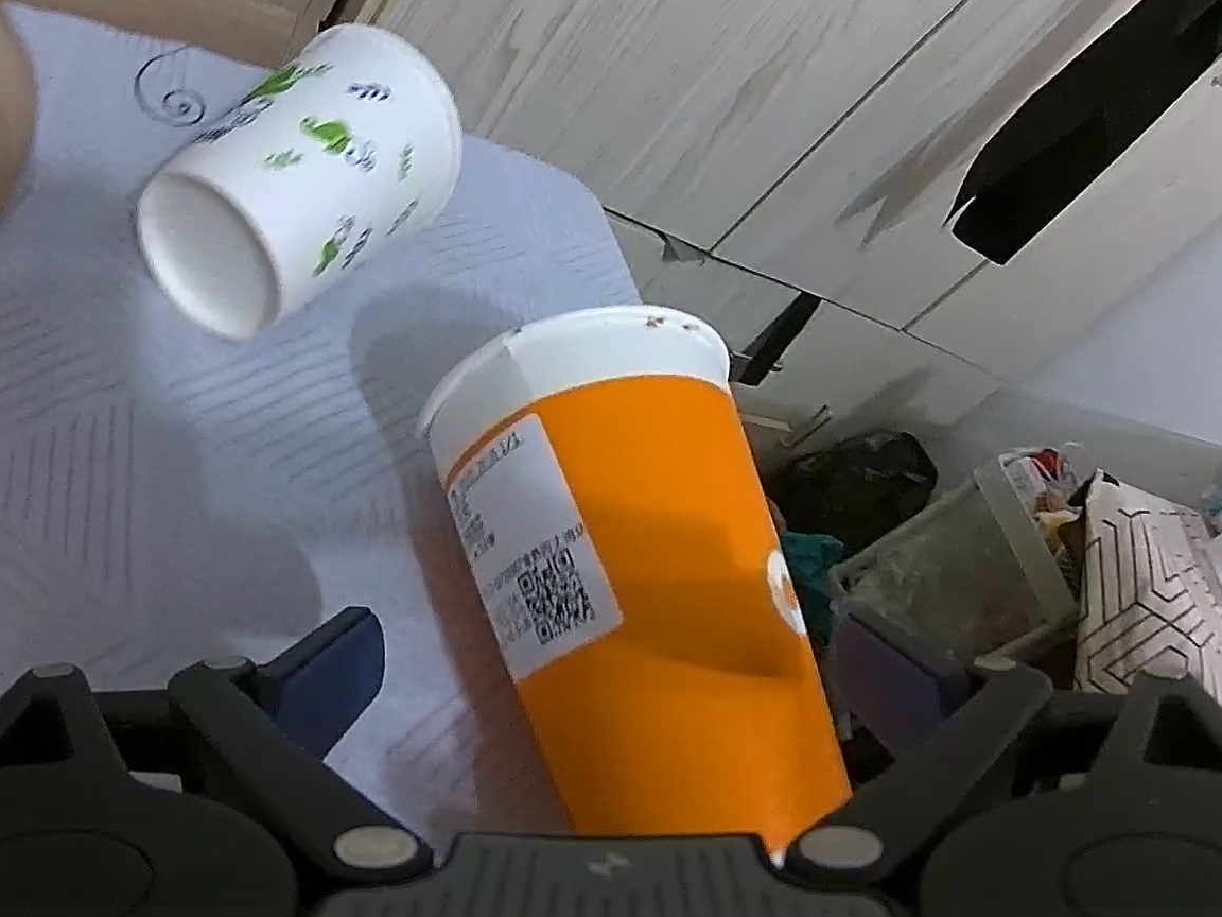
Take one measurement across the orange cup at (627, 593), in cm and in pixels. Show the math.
True size ~ 6.5 cm
Endpoints: (493, 632), (779, 551)
Apparent size = sqrt((779 - 493)**2 + (632 - 551)**2) = 297 px
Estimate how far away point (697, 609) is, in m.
0.155
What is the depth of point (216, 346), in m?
0.198
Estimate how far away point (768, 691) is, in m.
0.152
